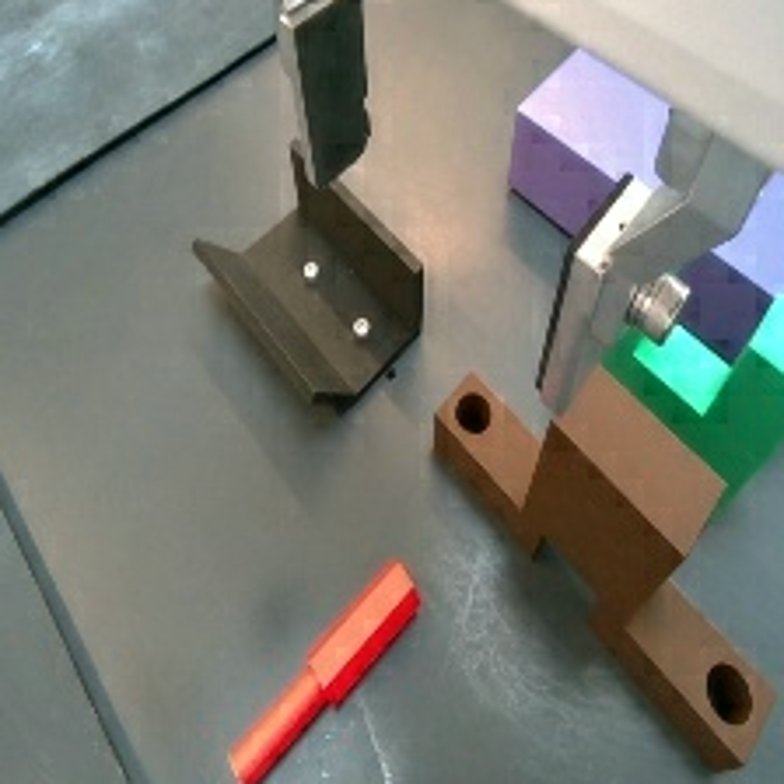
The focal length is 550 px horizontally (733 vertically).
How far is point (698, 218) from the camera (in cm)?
9.1
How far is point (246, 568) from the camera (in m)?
0.292
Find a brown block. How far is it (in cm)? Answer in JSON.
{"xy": [621, 509], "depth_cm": 20.7}
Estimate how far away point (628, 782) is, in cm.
24.9
